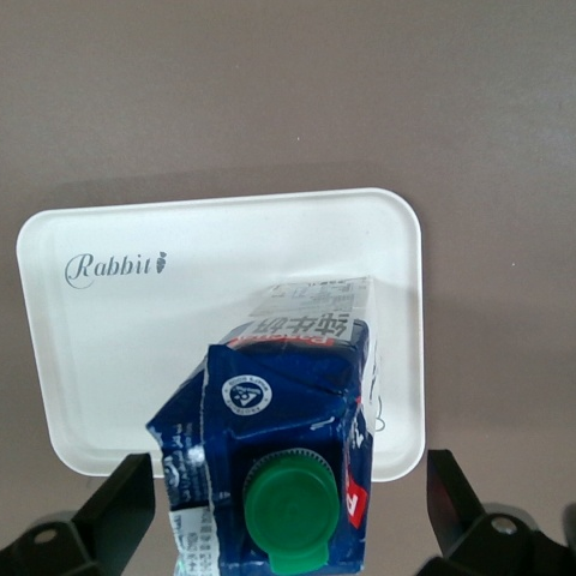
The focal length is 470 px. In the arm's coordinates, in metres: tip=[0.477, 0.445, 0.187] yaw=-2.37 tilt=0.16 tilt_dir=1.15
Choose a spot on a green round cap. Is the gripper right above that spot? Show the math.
Green round cap: at (292, 516)
Going straight down, the gripper lands at: (290, 458)
Offset right in the image ≈ 0.005 m
Offset up in the image ≈ -0.009 m
Image right, in the arm's axes = (cos(yaw), sin(yaw)) = (cos(-2.37), sin(-2.37)) = (-0.717, -0.697)
Image up, in the arm's axes = (-sin(yaw), cos(yaw)) = (0.697, -0.717)
Move = offset right * image right + offset up * image up = 0.005 * (-0.717, -0.697) + (-0.009) * (0.697, -0.717) = (-0.010, 0.003) m
New position = tip + move = (0.477, 0.445) + (-0.010, 0.003) = (0.467, 0.448) m
Distance to move = sqrt((-0.010)^2 + 0.003^2) = 0.010 m
Lined up (within 0.02 m)? 0.010 < 0.02, so yes
